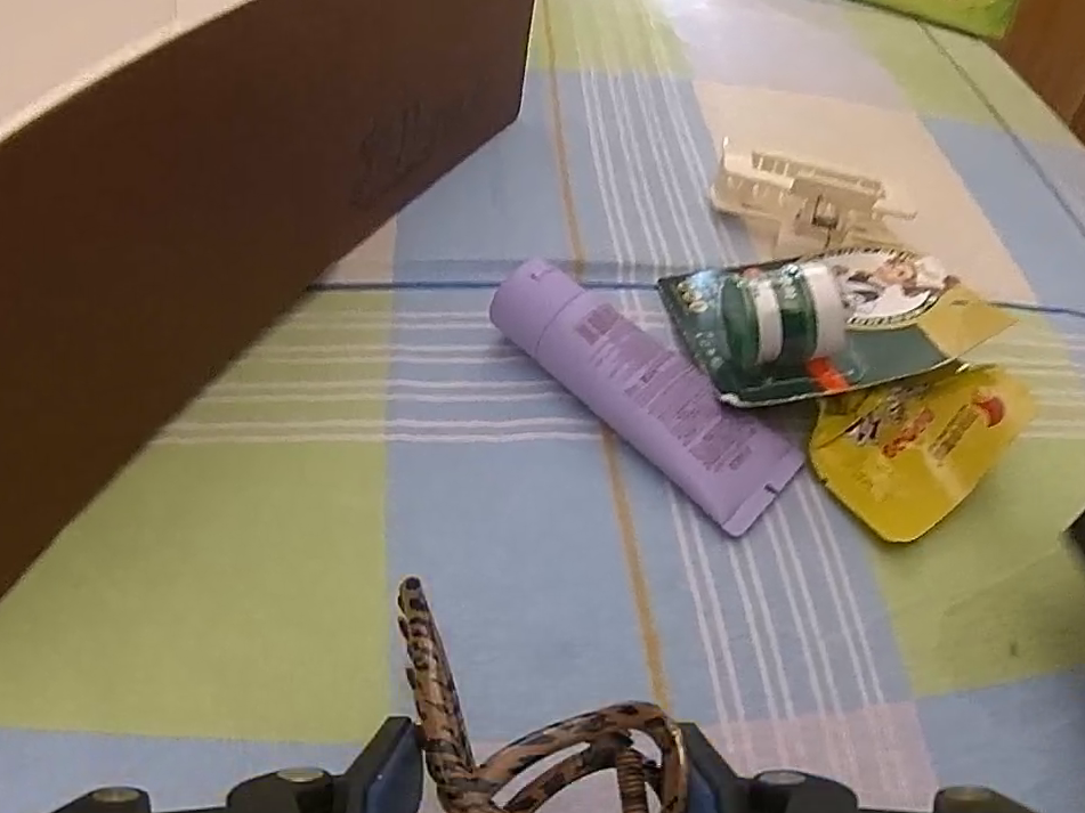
If we cropped this photo down to only its right half, would the white-capped bottle at (x=792, y=326) still be in it? -> Yes.
If you read the photo like a line of English text, does the brown box at (x=107, y=263) come before or after the middle? -> Before.
After the wrist spins the camera 180 degrees about its viewing axis, where does the cream plastic holder at (x=803, y=189) appear, right or left? -> Left.
